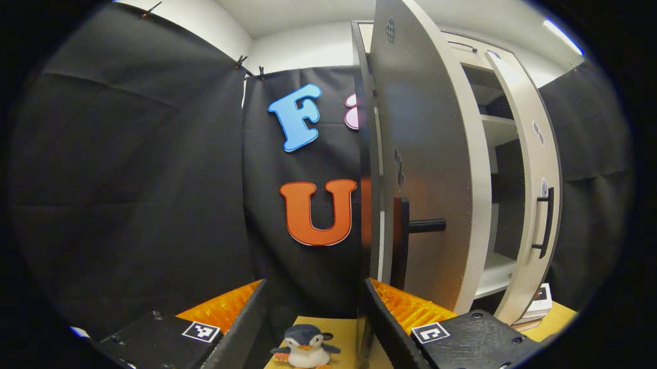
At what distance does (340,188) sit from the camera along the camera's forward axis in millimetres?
834

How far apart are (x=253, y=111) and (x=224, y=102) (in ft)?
0.558

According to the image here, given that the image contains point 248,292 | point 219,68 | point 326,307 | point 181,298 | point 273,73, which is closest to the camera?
point 248,292

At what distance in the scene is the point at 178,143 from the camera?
1.813ft

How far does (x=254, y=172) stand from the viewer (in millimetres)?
852

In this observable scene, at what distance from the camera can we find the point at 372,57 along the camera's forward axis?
345 millimetres

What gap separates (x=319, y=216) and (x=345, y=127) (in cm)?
44.1

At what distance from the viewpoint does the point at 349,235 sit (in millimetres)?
821

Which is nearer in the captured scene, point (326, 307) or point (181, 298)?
point (181, 298)

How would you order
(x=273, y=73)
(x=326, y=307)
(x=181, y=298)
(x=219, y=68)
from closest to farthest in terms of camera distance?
(x=181, y=298) → (x=219, y=68) → (x=326, y=307) → (x=273, y=73)

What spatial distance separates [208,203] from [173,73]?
56.1cm

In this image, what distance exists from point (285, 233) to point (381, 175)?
608mm

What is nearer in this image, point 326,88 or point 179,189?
point 179,189

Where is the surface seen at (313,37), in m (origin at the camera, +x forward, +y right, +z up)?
(1.275, -0.099, 1.342)

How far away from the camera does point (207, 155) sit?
665mm

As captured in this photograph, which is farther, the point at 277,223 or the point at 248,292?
the point at 277,223

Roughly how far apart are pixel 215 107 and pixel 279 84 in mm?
380

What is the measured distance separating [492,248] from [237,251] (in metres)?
0.983

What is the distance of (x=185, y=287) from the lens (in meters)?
0.505

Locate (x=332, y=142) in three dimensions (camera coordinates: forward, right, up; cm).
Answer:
(86.0, 1.9, 20.1)

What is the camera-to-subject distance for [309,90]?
894mm

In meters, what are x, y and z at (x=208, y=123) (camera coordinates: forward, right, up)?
(0.665, -0.452, 0.267)

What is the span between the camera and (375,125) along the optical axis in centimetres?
33.8
